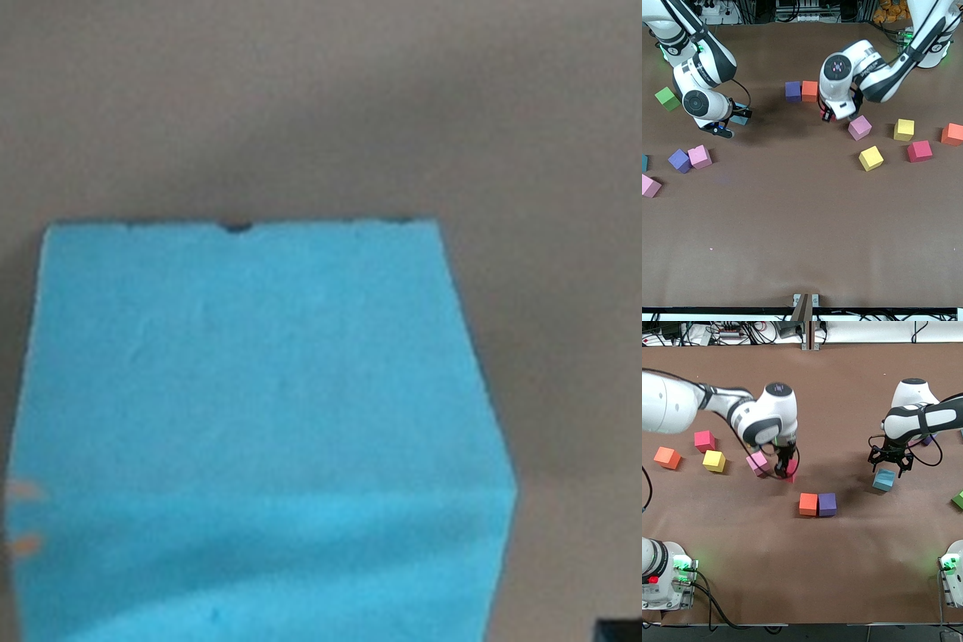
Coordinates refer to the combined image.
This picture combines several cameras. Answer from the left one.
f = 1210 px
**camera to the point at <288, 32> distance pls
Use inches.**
6.7in

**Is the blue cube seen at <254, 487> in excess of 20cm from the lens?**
nope

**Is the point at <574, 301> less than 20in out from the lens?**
yep

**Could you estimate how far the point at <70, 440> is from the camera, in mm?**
152mm

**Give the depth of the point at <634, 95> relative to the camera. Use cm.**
18.1cm

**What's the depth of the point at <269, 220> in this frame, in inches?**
7.5in

